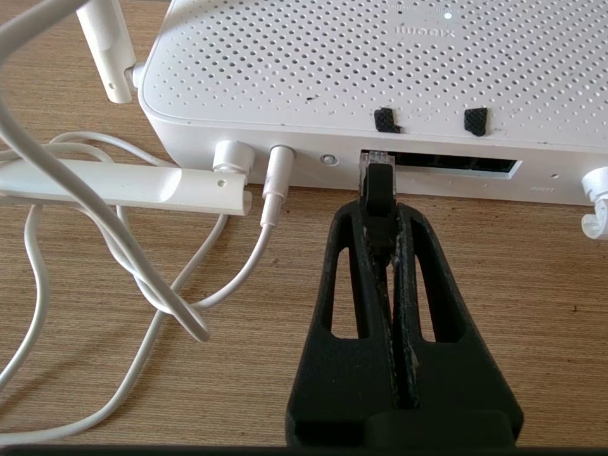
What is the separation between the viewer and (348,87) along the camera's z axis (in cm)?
15.5

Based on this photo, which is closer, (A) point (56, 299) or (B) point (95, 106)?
(A) point (56, 299)

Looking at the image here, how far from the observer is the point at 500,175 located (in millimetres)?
158

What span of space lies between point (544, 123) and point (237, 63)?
0.390 feet

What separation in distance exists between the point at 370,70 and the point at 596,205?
101 millimetres

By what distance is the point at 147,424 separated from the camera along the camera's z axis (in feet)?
0.476

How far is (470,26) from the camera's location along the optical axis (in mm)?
165

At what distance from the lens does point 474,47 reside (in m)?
0.159

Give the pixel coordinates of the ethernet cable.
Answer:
(377, 190)

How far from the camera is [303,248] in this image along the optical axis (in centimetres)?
17.2

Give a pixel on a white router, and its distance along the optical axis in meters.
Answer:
(425, 69), 0.155 meters

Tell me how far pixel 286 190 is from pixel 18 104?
0.161 meters

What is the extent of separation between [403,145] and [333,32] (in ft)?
0.195

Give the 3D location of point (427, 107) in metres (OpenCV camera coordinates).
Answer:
(0.046, -0.045, 0.148)

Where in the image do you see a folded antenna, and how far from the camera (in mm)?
(127, 187), 150 mm

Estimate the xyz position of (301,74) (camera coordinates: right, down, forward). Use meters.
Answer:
(-0.001, -0.059, 0.159)

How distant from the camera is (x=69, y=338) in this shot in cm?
16.2

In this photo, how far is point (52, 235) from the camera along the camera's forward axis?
0.184 meters

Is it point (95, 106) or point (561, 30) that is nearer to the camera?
point (561, 30)
